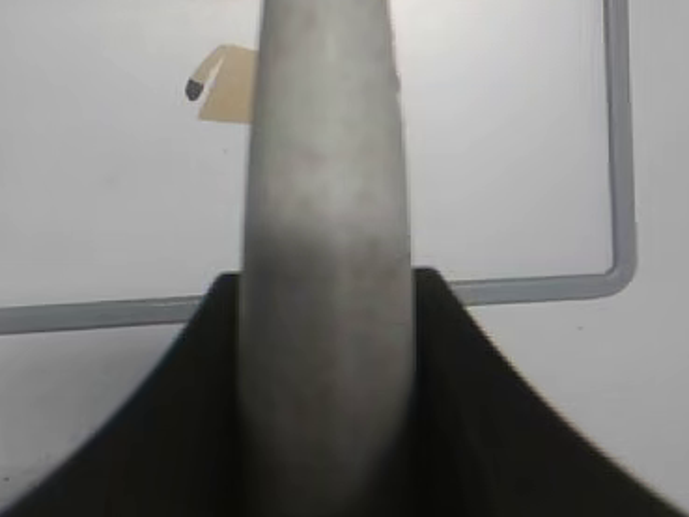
* **nearest to cam (the spot at pixel 467,430|the spot at pixel 477,21):** the spot at pixel 467,430
* **distance from camera to the handle at pixel 322,118:** 0.097 metres
* **lens-to-spot at pixel 501,409 distance:** 0.087 metres
* **depth at the spot at pixel 361,221:** 0.094 metres
* **estimated depth of the spot at pixel 107,433:** 0.084 metres
